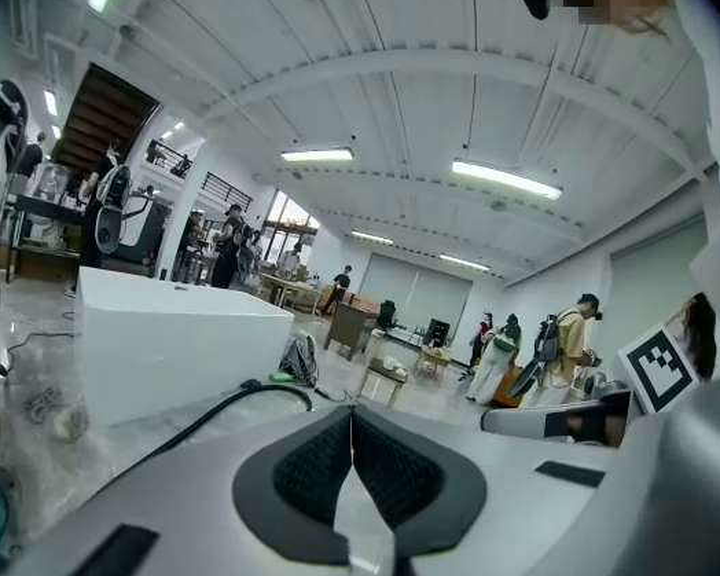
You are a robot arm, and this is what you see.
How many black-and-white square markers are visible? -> Just one.
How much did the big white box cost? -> Can't tell from the photo.
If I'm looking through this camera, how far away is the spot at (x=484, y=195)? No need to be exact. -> 2.7 meters
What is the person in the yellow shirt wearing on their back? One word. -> Backpack
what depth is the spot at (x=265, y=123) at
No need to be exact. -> 2.5 meters
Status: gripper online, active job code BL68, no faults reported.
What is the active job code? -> The active job code is BL68.
